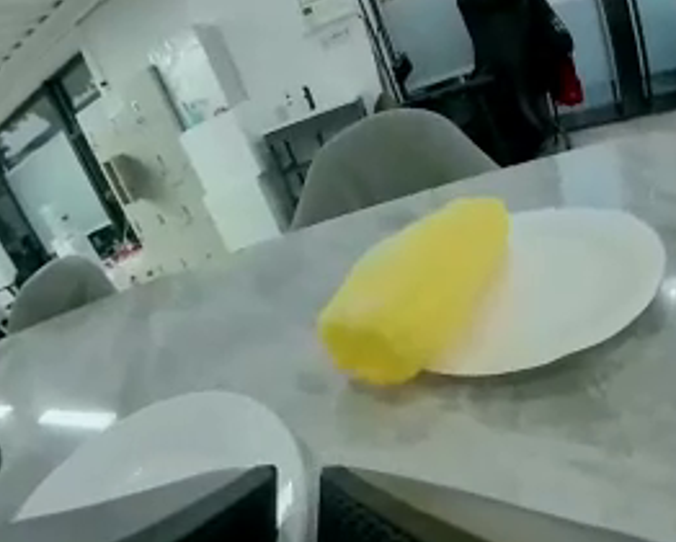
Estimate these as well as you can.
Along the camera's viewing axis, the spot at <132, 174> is 9.5 feet out.
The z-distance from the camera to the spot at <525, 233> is 0.8 feet.
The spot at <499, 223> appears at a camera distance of 0.7 feet.
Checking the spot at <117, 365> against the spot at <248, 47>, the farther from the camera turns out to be the spot at <248, 47>.
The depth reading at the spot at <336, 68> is 8.6 feet.
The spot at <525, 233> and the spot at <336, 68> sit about 9.2 feet from each other.
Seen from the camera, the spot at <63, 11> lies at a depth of 8.5 feet.
